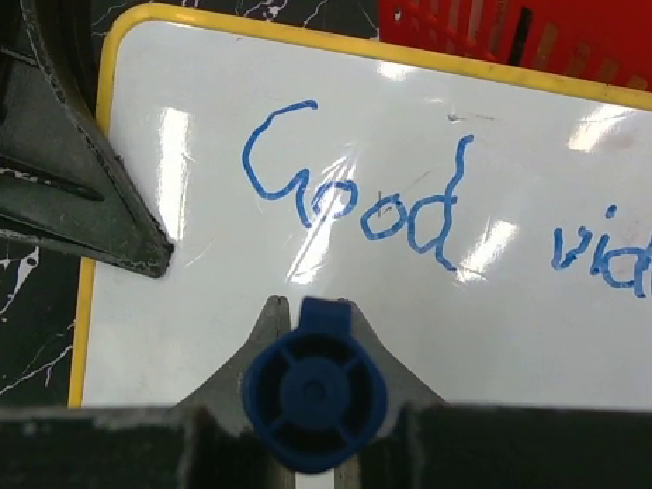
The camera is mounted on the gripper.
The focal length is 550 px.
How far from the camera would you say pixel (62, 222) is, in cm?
20.1

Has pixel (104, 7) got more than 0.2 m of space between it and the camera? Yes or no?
yes

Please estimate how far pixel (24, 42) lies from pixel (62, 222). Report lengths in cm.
6.3

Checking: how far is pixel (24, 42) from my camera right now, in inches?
7.1

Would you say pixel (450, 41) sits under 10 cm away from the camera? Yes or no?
no

